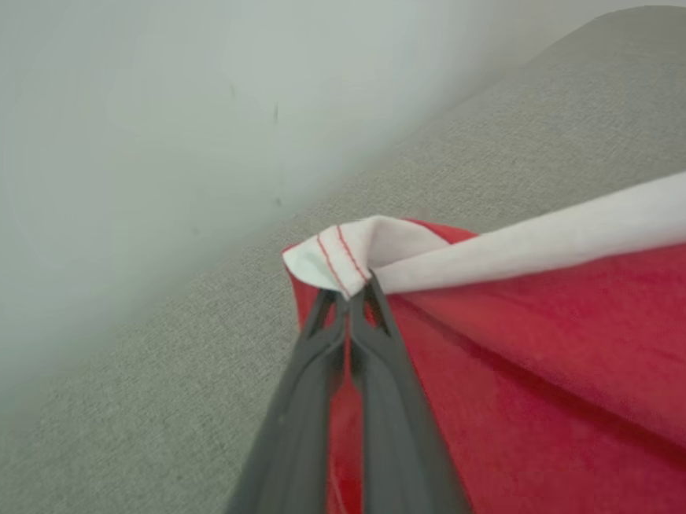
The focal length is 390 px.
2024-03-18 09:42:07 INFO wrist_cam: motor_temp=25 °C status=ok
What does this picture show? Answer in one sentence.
A dark gripper is at the edge of a piece of red and white fabric lying on a grey textured surface.
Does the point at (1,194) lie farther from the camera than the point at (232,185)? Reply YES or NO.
NO
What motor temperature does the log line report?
The log line reports a motor temperature of 25 °C.
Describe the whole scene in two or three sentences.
A red cloth with a white band lies on a grey, textured surface, and its edge is folded over near the tips of a dark gripper. The gripper reaches in from the bottom of the view. Behind the surface is a plain, pale wall with a few faint marks.
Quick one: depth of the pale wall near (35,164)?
25.0 cm
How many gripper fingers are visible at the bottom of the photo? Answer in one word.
Two
